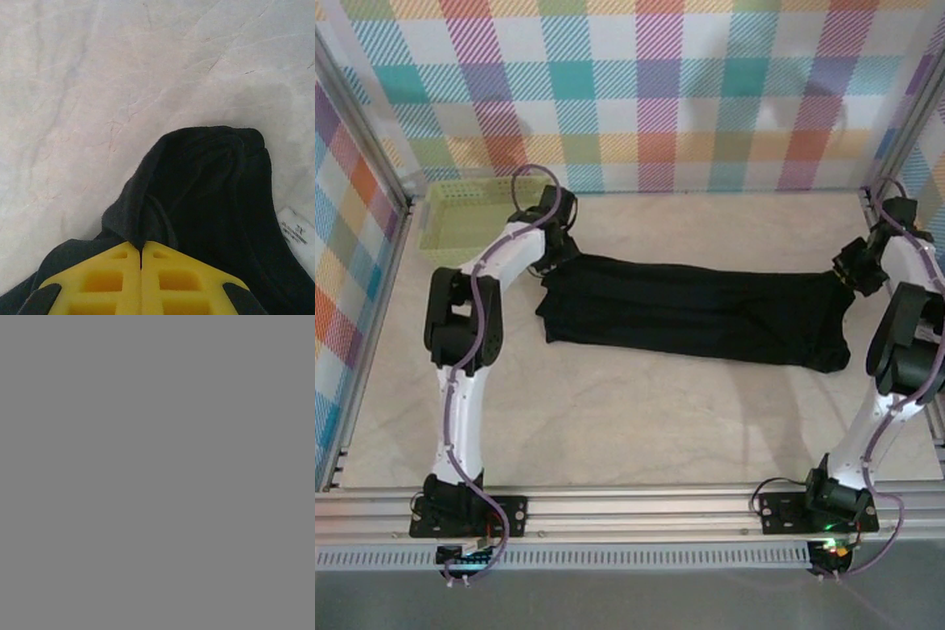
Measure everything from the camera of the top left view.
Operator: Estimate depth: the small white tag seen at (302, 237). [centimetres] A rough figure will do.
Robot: I'd say 16 cm.
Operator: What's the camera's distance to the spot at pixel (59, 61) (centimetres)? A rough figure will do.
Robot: Close to 19 cm.
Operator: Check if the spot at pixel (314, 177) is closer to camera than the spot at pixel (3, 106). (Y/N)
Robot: Y.
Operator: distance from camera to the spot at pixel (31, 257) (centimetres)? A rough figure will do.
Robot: 25 cm, roughly.
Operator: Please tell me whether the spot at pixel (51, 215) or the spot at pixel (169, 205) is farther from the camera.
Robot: the spot at pixel (51, 215)
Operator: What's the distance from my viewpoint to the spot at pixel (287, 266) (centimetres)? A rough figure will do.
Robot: Close to 16 cm.
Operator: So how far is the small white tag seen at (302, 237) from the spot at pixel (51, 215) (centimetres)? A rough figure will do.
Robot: Straight line: 19 cm.
